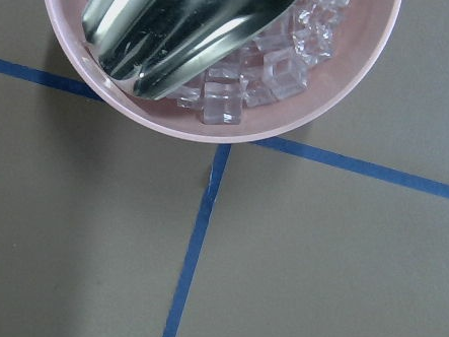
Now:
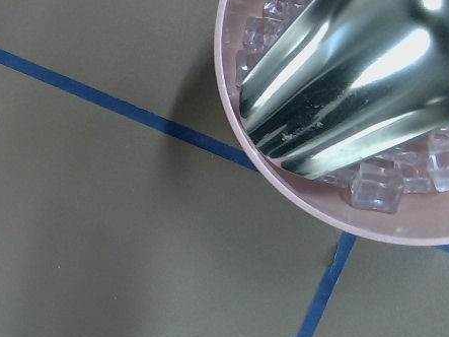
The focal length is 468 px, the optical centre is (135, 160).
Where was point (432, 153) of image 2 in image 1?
[269, 66]
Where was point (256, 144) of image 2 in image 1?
[109, 73]
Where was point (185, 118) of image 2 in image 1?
[58, 67]
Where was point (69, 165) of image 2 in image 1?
out of view
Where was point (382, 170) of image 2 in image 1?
[226, 86]
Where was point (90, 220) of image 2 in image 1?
out of view
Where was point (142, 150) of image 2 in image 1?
[20, 102]
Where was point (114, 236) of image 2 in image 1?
[4, 187]
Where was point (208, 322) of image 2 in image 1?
[103, 254]
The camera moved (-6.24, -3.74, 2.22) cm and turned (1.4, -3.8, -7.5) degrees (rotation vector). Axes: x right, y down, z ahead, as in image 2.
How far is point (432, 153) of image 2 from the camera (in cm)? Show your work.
Match in image 1: (269, 66)
Lens distortion: small
Without the rotation = (269, 66) rotated by (-1.4, 3.8, 7.5) degrees = (313, 96)
Disparity in x = 313 − 432 = -119 px
Pixels from centre = 313 − 135 = 178 px
Depth = (focal length × move right − pixels from centre × move ahead) ÷ disparity = (468 × (-6.24) − 178 × 2.22) ÷ (-119) = (-2920.32 − 395.16) ÷ (-119) = -3315.48 ÷ (-119) = 27.9 cm
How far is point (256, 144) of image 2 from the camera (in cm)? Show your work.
Match in image 1: (109, 73)
Lens distortion: small
Without the rotation = (109, 73) rotated by (-1.4, 3.8, 7.5) degrees = (151, 84)
Disparity in x = 151 − 256 = -105 px
Pixels from centre = 151 − 135 = 16 px
Depth = (focal length × move right − pixels from centre × move ahead) ÷ disparity = (468 × (-6.24) − 16 × 2.22) ÷ (-105) = (-2920.32 − 35.52) ÷ (-105) = -2955.84 ÷ (-105) = 28.2 cm
